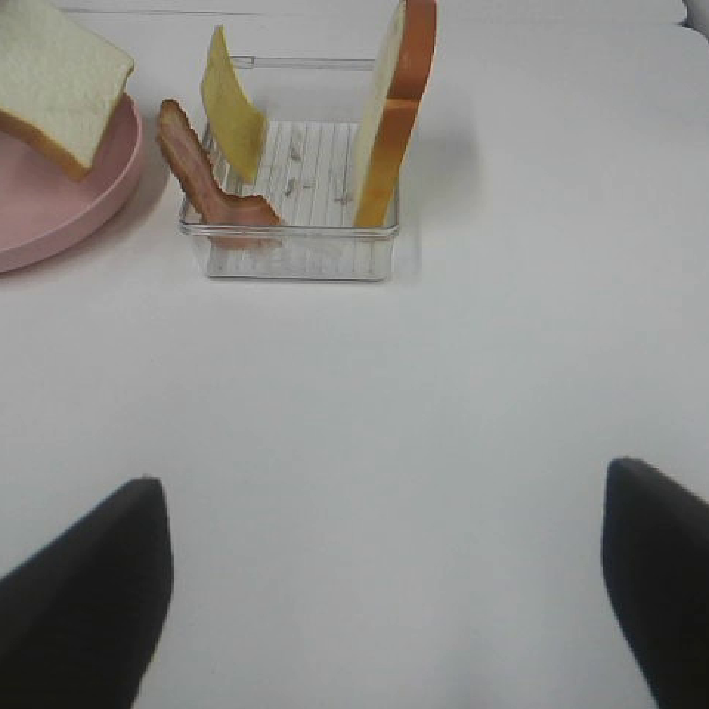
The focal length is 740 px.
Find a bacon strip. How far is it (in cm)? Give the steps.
Position in the image: (219, 207)
Edge pixels: (156, 124), (248, 224)
Size in the image = √((248 − 156)² + (224 − 124)²) = 136 px
Real size ≈ 7.8 cm
Depth = focal length × real size ÷ size in the image = 740 × 7.8 ÷ 136 = 42.4 cm
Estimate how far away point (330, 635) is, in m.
0.334
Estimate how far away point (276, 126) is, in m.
0.579
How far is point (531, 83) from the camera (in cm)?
61.6
